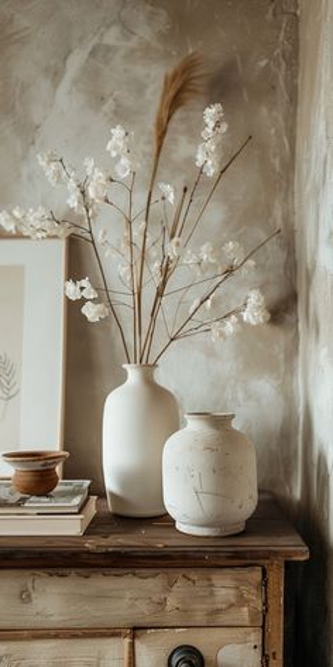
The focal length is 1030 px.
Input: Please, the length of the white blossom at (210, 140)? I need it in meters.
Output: 0.141
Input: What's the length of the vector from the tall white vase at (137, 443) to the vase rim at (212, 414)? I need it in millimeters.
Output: 183
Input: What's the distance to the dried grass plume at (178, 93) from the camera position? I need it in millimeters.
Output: 2143
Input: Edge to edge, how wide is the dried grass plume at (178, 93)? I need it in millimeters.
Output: 60
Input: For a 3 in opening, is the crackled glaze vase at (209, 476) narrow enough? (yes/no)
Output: No
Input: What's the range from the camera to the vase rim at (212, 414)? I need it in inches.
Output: 71.8
